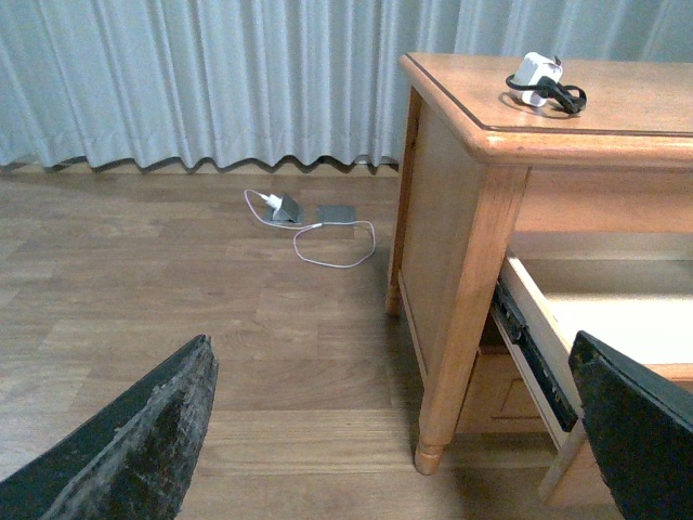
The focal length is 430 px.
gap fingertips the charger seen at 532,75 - 36.9 cm.
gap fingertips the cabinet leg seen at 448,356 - 40.1 cm.
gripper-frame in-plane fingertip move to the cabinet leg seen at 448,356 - 10.6 cm right / 25.8 cm down.
